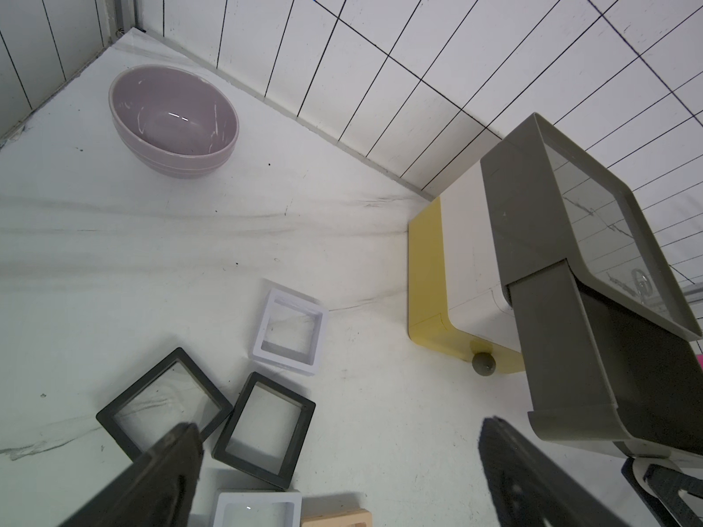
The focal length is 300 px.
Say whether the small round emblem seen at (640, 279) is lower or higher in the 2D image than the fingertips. In the 2D image, the small round emblem seen at (640, 279) appears higher than the fingertips.
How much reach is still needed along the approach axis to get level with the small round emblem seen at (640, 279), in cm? 19.2cm from the fingertips.
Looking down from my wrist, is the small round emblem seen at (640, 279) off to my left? no
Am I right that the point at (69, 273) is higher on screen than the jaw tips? Yes.
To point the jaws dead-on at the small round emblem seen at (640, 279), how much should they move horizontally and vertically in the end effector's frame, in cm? The gripper should go 30.6cm to the right and 5.6cm down.
